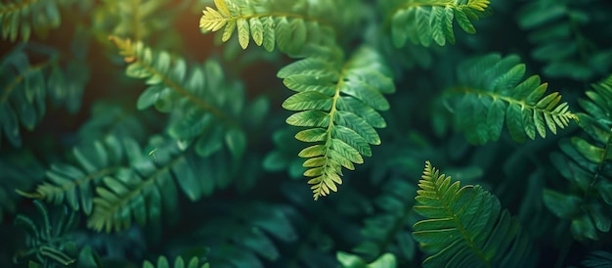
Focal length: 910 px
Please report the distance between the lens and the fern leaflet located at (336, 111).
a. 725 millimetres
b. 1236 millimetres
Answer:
a
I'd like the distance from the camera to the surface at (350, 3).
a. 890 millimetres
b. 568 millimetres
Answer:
a
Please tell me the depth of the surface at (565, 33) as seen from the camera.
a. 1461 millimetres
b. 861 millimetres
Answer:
b
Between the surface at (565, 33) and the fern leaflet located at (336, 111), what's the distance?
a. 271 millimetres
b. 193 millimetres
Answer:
a
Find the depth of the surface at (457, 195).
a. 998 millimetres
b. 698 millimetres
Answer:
b
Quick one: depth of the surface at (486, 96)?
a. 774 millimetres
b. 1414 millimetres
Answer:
a
